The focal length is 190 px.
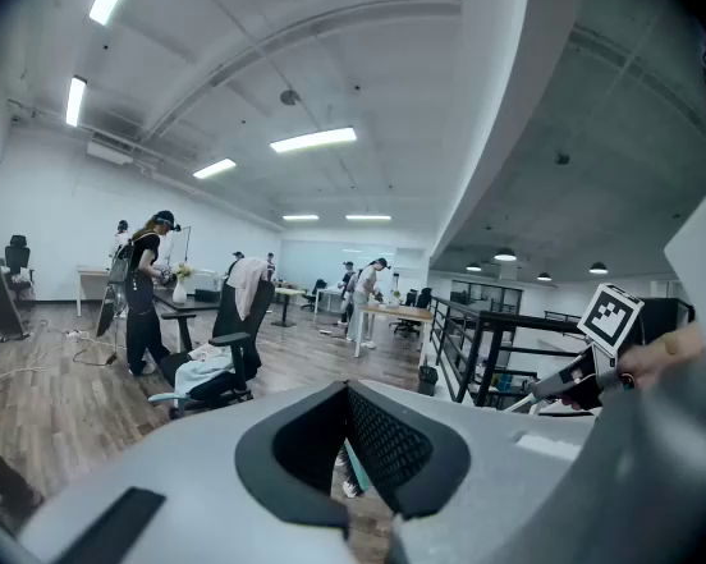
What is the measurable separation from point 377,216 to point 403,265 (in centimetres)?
175.3

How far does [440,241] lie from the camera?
386.8 cm

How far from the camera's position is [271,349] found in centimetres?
248.8

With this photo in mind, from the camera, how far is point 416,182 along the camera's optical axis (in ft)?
14.222

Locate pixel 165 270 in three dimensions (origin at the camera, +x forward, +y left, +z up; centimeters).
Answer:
(159.9, 203.2, 13.7)

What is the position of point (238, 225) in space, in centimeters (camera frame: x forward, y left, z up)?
(524.9, 346.2, 173.2)

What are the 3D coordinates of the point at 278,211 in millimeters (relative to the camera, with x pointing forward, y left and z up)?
(6344, 2617, 2493)

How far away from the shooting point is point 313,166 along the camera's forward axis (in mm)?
4150

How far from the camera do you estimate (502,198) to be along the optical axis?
3319 mm

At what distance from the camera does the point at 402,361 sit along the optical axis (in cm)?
276.8

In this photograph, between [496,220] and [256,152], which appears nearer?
[256,152]

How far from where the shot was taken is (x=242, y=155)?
3.616m

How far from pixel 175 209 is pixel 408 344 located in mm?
6109

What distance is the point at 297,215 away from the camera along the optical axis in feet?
18.883

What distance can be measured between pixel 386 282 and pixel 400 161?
3.319m

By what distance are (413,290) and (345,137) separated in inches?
182.86

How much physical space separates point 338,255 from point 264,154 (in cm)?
357.9

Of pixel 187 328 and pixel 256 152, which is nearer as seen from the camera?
pixel 187 328

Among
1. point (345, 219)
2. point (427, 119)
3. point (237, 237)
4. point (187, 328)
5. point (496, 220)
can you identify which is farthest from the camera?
point (345, 219)

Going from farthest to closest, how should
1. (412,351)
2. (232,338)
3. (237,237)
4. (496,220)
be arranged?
(237,237), (496,220), (412,351), (232,338)

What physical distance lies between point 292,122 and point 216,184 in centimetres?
299.8

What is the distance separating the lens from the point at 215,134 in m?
2.787

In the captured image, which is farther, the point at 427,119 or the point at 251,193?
the point at 251,193
